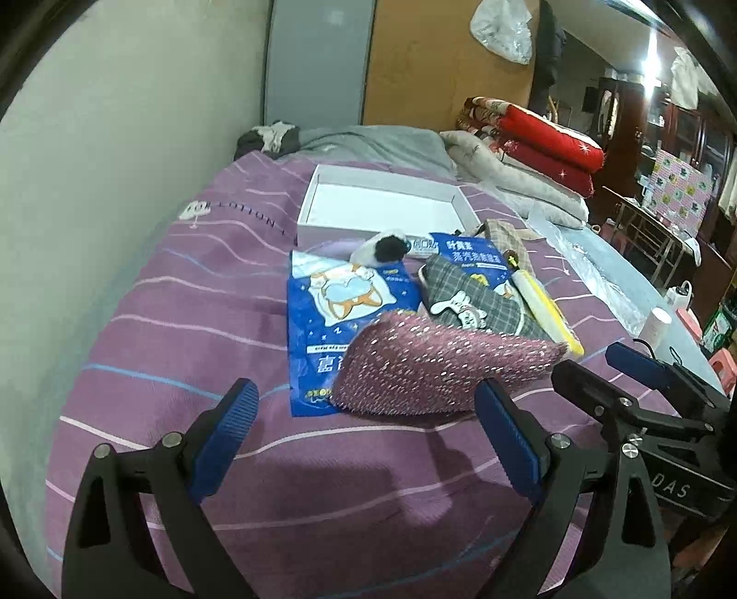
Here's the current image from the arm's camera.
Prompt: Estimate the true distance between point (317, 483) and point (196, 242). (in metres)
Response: 0.244 m

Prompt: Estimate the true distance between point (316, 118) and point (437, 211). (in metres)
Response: 0.903 m

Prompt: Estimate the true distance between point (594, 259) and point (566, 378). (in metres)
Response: 0.898 m

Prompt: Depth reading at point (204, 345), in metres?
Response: 0.166 m

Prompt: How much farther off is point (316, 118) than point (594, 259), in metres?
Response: 0.320 m

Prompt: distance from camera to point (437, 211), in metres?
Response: 0.476 m

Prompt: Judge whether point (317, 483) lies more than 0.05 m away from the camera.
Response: yes

